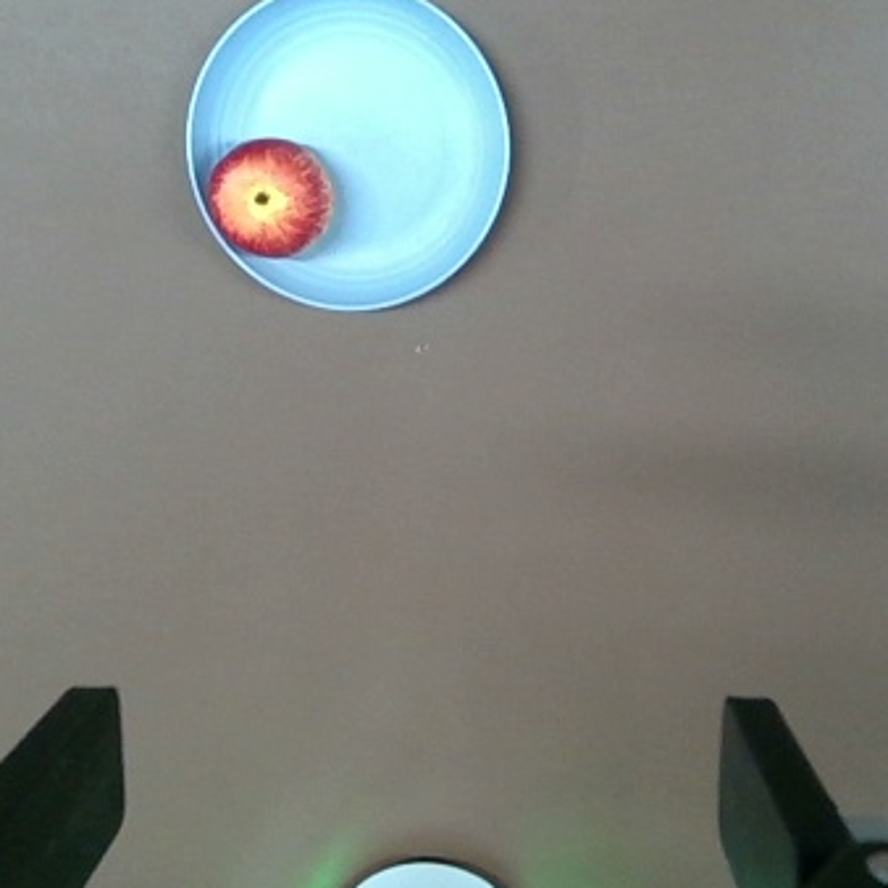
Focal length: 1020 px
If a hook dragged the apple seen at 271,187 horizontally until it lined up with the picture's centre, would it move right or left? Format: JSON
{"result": "right"}

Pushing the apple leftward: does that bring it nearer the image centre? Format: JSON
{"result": "no"}

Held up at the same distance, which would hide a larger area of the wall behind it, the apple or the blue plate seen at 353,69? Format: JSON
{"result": "the blue plate"}

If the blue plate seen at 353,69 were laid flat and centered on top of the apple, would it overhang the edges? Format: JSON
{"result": "yes"}

